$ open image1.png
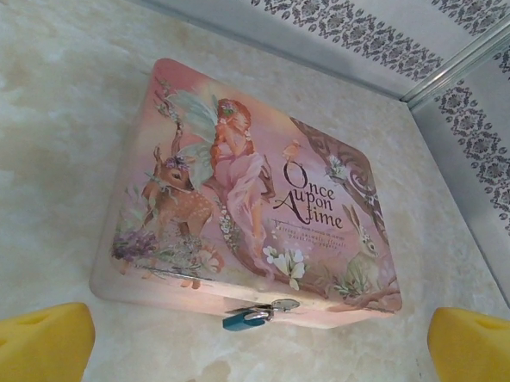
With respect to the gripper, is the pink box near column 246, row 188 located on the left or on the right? left
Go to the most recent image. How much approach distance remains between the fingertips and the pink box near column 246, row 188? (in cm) 16.4
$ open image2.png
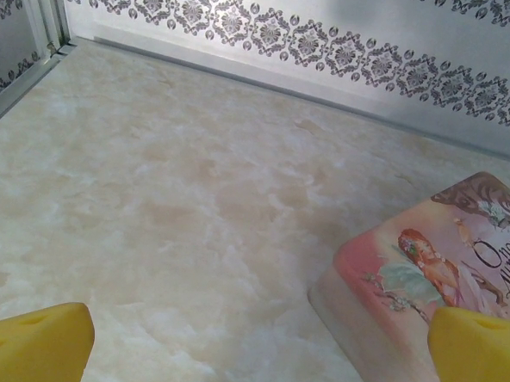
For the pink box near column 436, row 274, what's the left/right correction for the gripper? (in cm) 14.2 right
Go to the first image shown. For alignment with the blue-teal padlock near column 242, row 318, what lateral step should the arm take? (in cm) 1.4 left
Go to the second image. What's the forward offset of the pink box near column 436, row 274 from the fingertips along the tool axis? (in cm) 15.0
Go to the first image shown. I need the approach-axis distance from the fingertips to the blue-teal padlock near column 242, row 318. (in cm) 12.5
